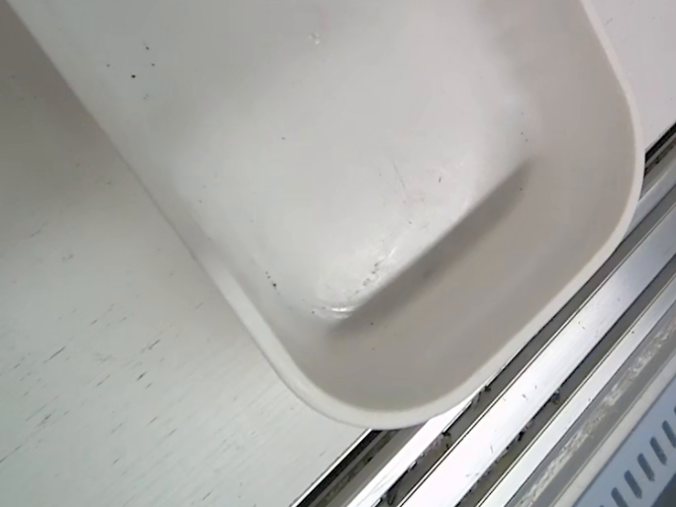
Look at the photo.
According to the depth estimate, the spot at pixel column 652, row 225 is 13 inches from the camera.
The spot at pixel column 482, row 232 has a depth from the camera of 12 inches.
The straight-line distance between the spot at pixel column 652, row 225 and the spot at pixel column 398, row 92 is 6 inches.
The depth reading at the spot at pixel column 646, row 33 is 12 inches.
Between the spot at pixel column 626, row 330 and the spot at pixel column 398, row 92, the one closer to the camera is the spot at pixel column 398, row 92.
